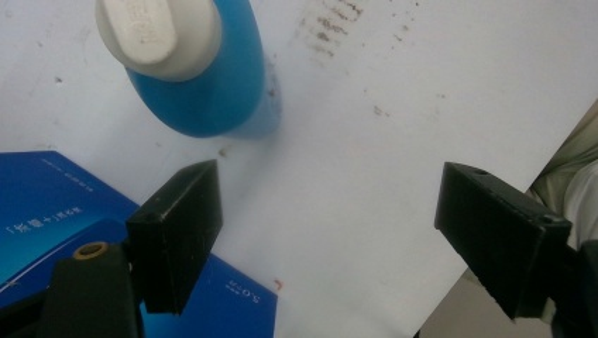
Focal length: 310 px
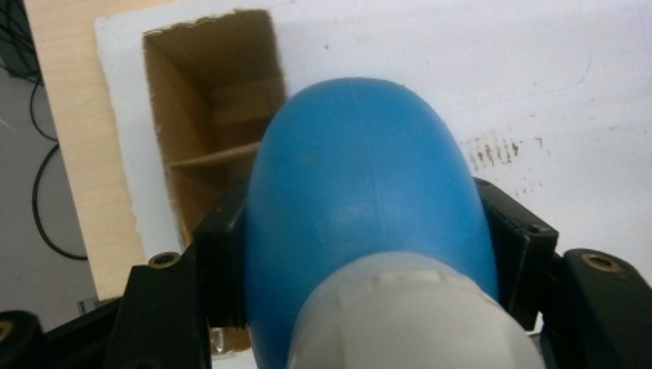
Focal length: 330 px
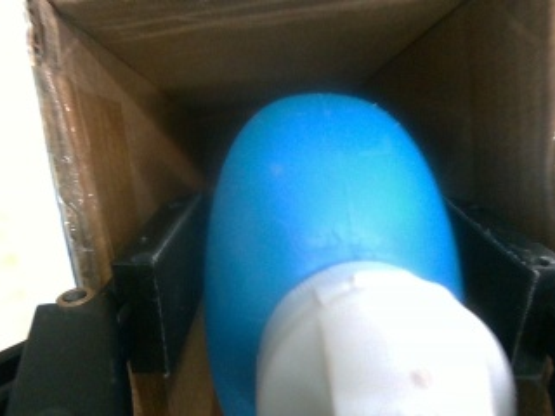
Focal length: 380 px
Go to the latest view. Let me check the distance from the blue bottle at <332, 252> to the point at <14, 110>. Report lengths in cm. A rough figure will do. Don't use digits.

Twenty-five centimetres

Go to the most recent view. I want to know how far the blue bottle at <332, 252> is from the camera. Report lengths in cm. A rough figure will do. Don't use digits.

Seven centimetres

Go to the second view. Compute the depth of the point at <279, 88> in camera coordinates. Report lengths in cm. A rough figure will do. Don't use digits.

Forty-one centimetres

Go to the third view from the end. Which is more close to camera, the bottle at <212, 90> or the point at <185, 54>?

The point at <185, 54>

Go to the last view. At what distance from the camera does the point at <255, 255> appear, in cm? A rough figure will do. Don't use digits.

Eight centimetres

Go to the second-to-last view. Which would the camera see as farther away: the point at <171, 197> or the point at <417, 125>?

The point at <171, 197>

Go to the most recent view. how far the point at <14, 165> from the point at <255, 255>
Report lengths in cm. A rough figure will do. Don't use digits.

Twenty-three centimetres

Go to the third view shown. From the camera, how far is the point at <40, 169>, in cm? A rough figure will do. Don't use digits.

Twenty-four centimetres

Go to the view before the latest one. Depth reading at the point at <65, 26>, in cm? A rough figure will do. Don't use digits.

Forty-two centimetres

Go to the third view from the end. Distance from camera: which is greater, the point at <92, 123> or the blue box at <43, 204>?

The point at <92, 123>

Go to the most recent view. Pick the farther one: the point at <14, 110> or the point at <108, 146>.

The point at <14, 110>

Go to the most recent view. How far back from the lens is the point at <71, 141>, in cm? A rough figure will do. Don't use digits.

Seven centimetres

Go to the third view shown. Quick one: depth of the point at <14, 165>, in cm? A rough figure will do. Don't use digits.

Twenty-four centimetres

